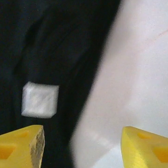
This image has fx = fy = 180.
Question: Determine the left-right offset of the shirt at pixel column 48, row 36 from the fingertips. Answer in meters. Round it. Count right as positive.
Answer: -0.03

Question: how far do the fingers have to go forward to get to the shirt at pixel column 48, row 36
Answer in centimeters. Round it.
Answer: 8

